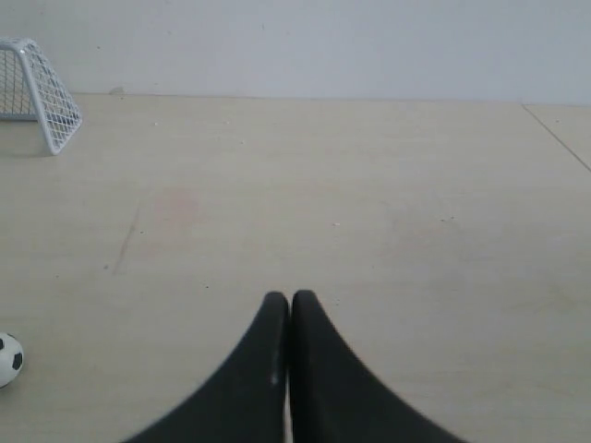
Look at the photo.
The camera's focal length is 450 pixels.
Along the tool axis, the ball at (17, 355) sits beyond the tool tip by 5.5 in.
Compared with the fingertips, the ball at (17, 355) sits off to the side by 6.9 in to the left.
